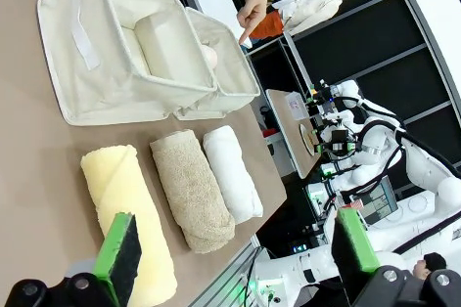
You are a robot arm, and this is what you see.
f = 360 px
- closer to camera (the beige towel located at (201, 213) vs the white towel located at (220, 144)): The beige towel.
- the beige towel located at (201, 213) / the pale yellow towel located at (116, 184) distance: 18.4 centimeters.
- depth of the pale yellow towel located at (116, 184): 41.8 centimeters.
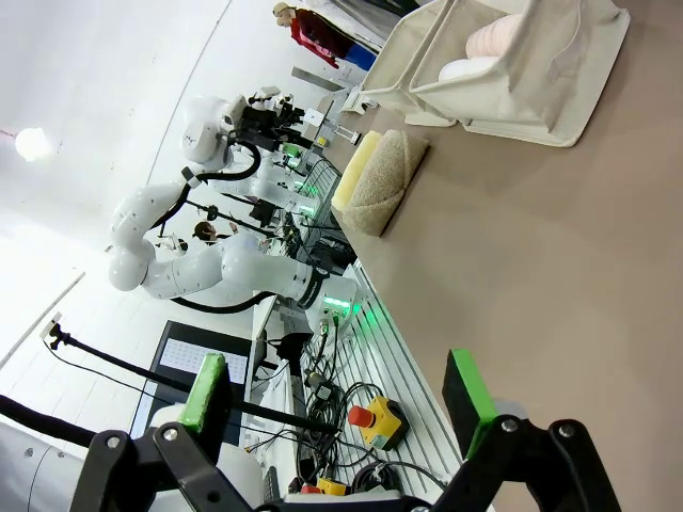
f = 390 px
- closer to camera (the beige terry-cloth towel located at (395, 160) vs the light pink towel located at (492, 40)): The light pink towel.
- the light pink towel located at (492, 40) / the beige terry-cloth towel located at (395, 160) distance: 28.9 centimeters.
